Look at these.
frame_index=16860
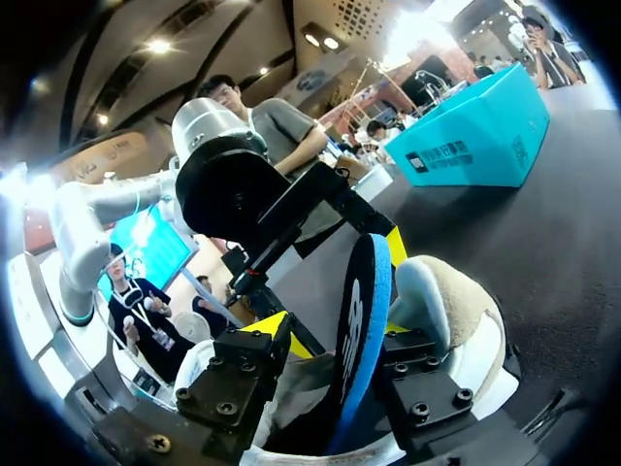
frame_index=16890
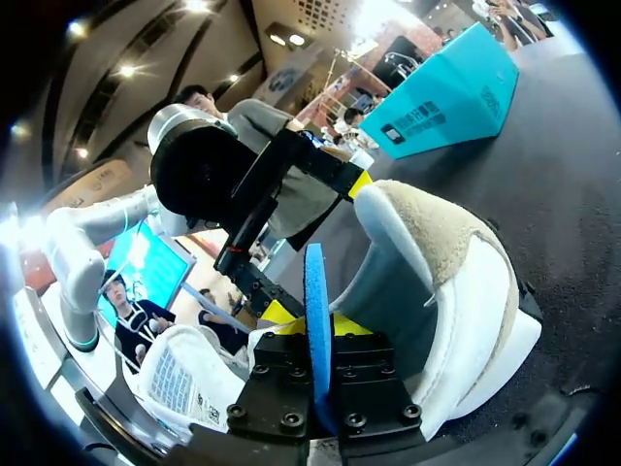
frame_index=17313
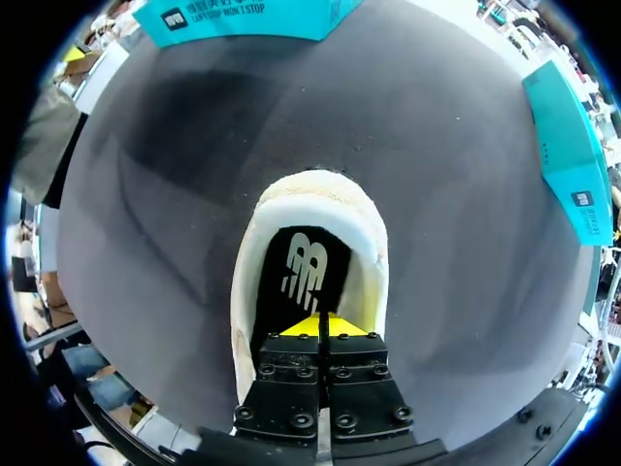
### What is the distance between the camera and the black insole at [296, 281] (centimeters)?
around 13.5 cm

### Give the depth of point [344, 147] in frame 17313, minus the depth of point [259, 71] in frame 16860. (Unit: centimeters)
-423.7 cm

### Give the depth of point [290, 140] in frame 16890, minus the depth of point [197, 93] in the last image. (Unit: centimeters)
-2.9 cm

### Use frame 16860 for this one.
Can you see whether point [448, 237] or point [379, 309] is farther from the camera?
point [448, 237]

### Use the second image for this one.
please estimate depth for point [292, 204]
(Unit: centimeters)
around 93.9 cm

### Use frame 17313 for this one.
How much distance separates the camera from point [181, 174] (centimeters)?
around 17.2 cm

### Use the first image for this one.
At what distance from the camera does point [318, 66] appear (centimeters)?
around 471.8 cm

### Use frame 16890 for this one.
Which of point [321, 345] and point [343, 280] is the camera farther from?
point [343, 280]

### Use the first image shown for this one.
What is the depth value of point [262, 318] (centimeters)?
around 15.4 cm

